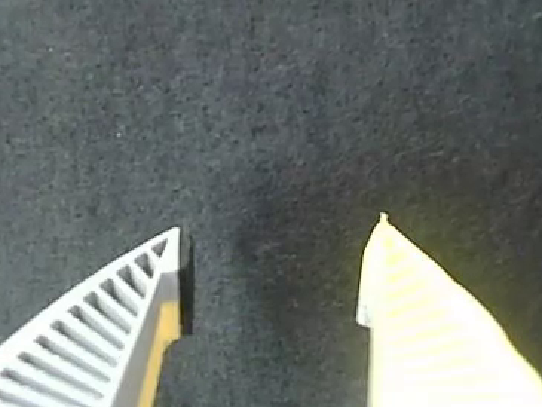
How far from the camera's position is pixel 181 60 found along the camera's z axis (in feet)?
0.449

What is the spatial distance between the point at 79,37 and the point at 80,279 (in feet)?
0.172

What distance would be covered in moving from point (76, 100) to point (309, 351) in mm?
71

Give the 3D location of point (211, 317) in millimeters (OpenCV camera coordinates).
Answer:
(-12, 23, 142)

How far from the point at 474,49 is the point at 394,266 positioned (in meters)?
0.048

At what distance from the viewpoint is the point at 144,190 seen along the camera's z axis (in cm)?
14.1

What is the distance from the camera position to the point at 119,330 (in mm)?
100

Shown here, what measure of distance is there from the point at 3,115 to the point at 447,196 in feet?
0.313

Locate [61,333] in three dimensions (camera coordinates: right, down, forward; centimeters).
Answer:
(-3.1, 1.9, 9.9)

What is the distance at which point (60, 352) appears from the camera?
0.313 feet

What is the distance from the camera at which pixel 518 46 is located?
126 mm

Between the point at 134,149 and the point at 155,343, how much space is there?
0.049 meters

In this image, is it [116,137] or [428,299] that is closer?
[428,299]

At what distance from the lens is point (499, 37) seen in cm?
12.6

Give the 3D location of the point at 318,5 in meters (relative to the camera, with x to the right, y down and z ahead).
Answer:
(0.009, -0.039, 0.131)

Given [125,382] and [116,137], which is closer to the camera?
[125,382]

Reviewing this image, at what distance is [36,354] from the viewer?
9.3 centimetres

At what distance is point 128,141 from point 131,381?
0.060m

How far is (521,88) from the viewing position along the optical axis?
0.126 metres

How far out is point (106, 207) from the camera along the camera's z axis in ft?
0.470
